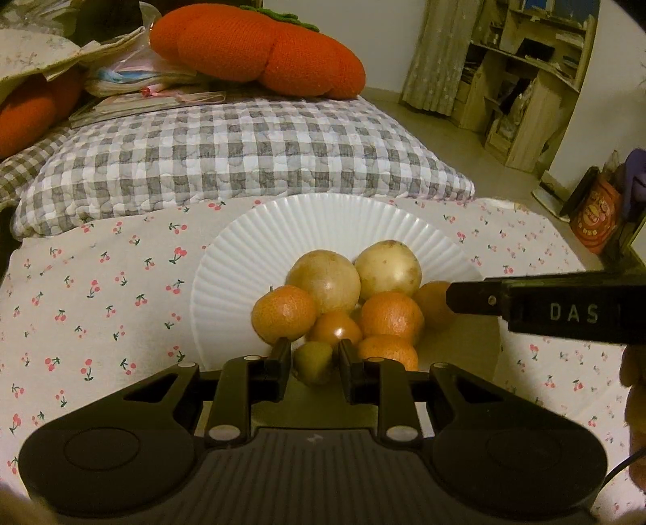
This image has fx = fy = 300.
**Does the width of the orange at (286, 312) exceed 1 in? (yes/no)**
Yes.

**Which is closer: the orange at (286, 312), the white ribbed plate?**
orange

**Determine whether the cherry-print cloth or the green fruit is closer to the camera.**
green fruit

